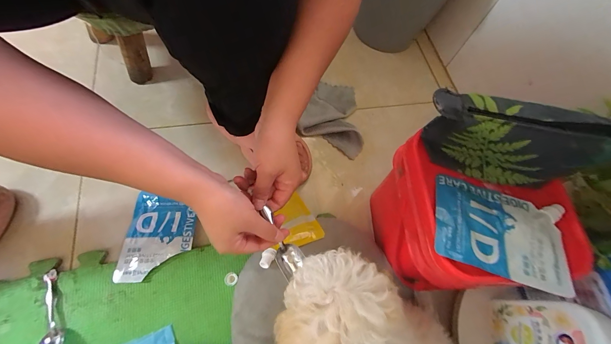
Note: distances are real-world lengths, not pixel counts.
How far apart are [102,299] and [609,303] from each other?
691 millimetres

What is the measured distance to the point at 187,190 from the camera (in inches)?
10.58

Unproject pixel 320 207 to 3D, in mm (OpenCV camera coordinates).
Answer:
(29, 67, 507)

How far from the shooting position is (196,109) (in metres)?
0.57

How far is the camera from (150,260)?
0.42 meters

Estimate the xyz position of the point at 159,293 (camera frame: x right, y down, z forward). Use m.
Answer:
(-0.226, 0.187, 0.412)

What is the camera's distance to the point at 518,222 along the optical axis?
1.042 ft

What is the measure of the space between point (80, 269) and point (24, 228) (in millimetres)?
125

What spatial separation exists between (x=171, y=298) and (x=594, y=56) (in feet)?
2.38

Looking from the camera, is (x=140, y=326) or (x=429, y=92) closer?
(x=140, y=326)

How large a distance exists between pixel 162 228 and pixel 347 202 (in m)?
0.33

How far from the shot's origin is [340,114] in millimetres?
589

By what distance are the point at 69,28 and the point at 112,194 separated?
0.46 m

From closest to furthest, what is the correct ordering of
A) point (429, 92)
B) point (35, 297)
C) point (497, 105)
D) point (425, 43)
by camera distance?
1. point (497, 105)
2. point (35, 297)
3. point (429, 92)
4. point (425, 43)

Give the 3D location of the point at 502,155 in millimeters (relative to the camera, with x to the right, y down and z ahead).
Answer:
(213, -17, 288)

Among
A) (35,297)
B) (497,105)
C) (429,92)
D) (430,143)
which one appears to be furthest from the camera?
(429,92)

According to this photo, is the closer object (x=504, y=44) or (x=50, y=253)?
(x=50, y=253)

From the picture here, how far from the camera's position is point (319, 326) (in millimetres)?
215

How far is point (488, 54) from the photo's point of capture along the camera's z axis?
57.5 cm

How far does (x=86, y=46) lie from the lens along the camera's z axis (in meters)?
0.65

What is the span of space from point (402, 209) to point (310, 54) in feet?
0.76

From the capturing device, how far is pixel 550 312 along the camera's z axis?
34.4 centimetres

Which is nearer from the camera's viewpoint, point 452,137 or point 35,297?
point 452,137
